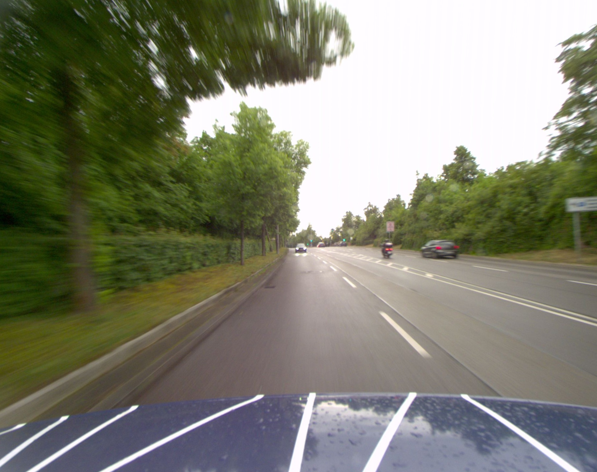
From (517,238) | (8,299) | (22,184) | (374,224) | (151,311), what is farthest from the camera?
(374,224)

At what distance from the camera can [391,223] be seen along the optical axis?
1901 inches

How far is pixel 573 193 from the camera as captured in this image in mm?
15319

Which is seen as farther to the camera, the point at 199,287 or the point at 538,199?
the point at 538,199

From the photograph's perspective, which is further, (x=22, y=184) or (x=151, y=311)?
(x=22, y=184)

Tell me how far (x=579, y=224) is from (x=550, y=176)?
18.2ft

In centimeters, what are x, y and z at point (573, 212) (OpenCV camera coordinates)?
(1291, -109, 1324)

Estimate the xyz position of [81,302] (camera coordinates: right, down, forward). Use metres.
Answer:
(-3.24, 1.01, 4.61)

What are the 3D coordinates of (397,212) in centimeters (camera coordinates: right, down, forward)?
(1877, -448, 5515)

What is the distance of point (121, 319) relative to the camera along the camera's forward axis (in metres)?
5.21

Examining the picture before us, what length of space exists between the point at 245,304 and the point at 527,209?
2105 centimetres

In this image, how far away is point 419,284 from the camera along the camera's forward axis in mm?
10658

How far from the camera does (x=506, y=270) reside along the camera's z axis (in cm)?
1369

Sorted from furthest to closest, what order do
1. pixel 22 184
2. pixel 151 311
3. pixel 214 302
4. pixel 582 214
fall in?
pixel 582 214
pixel 22 184
pixel 214 302
pixel 151 311

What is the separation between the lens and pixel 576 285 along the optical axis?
9.07 meters

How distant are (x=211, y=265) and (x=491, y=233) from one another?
18856 millimetres

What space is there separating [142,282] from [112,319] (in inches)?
80.5

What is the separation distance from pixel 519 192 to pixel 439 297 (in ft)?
56.5

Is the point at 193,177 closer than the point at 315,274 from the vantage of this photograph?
No

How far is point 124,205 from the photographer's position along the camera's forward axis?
1046 cm

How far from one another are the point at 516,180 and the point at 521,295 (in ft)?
59.8

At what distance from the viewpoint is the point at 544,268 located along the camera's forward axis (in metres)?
13.8

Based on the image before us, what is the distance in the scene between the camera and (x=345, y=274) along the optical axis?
47.6 ft
